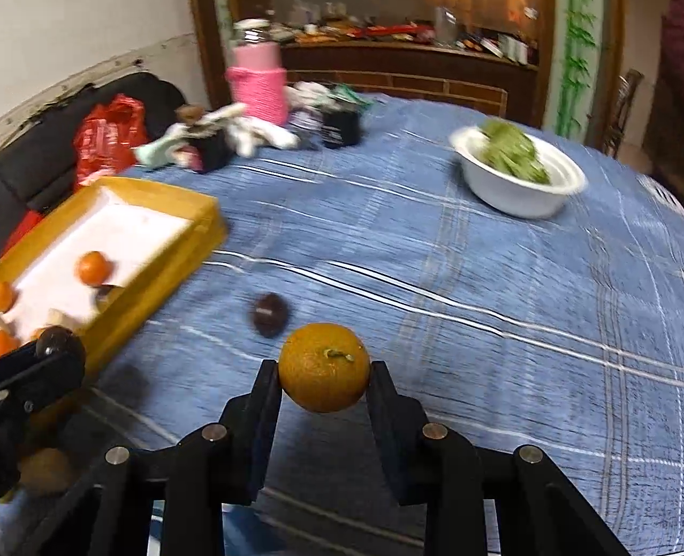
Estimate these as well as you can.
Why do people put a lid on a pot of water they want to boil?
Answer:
It keeps heat in, so it boils sooner.
Is the camera closer to the surface at [231, 475] than to the orange located at [325, 366]?
Answer:
yes
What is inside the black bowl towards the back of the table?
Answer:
The bowl is white; it holds something leafy and green.
Can you measure the surface at [445, 429] to the surface at [213, 94]? In centimetres, please. No need to be exact.
Answer:
It comes to 181 centimeters.
Is it more than 39 centimeters from the camera to the surface at [105, 125]?
Answer:
yes
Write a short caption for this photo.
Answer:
Gripper holding an orange fruit above a blue cloth
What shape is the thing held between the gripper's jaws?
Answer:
Round, like a ball
